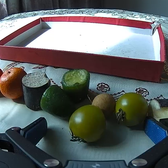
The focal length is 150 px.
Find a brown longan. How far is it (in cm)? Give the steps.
Pixel: (104, 102)
Edge pixels: (97, 95), (113, 111)
Size in the image = √((113 − 97)² + (111 − 95)²) = 23 px
Real size ≈ 2.4 cm
Distance = focal length × real size ÷ size in the image = 150 × 2.4 ÷ 23 = 15.7 cm
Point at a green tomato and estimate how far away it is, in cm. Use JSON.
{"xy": [87, 123], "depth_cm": 12.4}
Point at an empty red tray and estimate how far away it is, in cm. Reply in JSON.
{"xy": [77, 61], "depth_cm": 21.9}
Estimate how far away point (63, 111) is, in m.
0.15
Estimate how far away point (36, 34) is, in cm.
36.1
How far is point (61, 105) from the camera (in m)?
0.15
